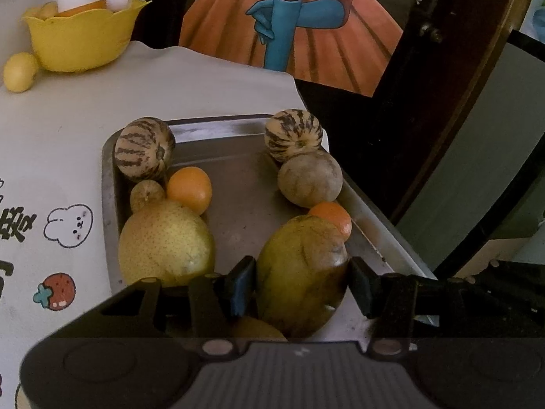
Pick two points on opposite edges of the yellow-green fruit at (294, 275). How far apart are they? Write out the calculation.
True size ≈ 4.4 cm
Edges: (257, 275), (345, 277)
Apparent size = √((345 − 257)² + (277 − 275)²) = 88 px
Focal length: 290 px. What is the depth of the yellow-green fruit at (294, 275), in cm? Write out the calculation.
Depth = focal length × true size / apparent size = 290 × 4.4 / 88 = 14.5 cm
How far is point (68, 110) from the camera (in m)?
0.241
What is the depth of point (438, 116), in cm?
75.6
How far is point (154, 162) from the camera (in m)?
0.192
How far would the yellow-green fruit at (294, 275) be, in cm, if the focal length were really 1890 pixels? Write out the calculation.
Depth = focal length × true size / apparent size = 1890 × 4.4 / 88 = 94.5 cm
